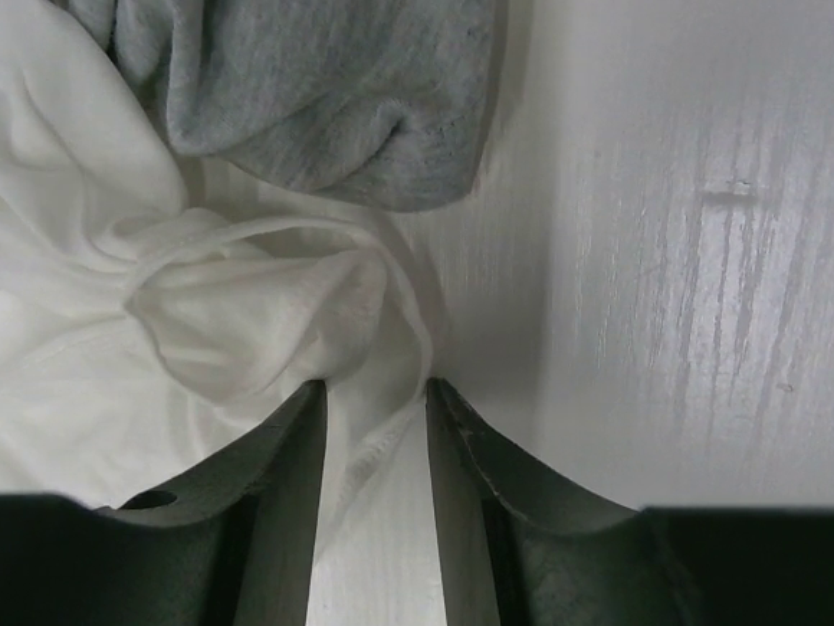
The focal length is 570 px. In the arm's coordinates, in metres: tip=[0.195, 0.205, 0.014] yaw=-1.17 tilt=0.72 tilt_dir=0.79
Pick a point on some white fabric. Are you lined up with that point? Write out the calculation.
White fabric: at (118, 325)
Going straight down, the gripper lands at: (379, 389)
Gap right in the picture ≈ -0.062 m
Gap up in the picture ≈ 0.019 m
Picture right, in the arm's axes = (cos(yaw), sin(yaw)) = (cos(-1.17), sin(-1.17)) = (0.390, -0.921)
Picture up, in the arm's axes = (-sin(yaw), cos(yaw)) = (0.921, 0.390)
Move = gap right * picture right + gap up * picture up = -0.062 * (0.390, -0.921) + 0.019 * (0.921, 0.390) = (-0.007, 0.065) m
New position = tip + move = (0.195, 0.205) + (-0.007, 0.065) = (0.188, 0.270) m
Distance to move = sqrt((-0.007)^2 + 0.065^2) = 0.065 m
Lined up (within 0.02 m)? 0.065 >= 0.02, so no
